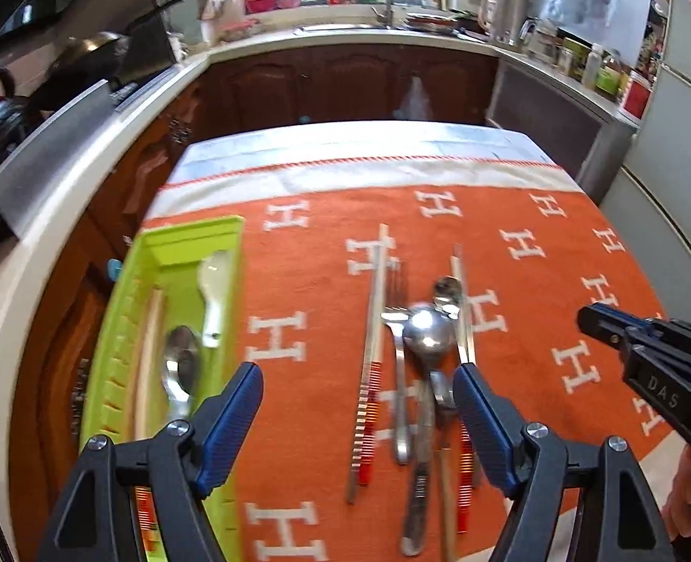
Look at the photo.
1. What's the depth to the white ceramic spoon at [214, 282]? (Unit: millimetres)
255
2. Estimate how far from the lens the fork at [397, 349] is. (Unit: millimetres)
227
3. depth of the green utensil tray at [122, 319]
(Unit: millimetres)
213
4. Identify whichever of the spot at [96, 371] and the chopstick at [149, 349] lies farther from the camera.
chopstick at [149, 349]
5. The spot at [369, 511] is how far from the camera? (Unit: millimetres)
157
6. Camera distance of the large metal spoon at [425, 334]? (Unit: millimetres)
227
7. From the camera's point of view, is the spot at [571, 431] more than 100 mm away? Answer yes or no.
yes
8. Compute the depth of the smaller spoon at [447, 292] in camera coordinates. (Unit: millimetres)
252
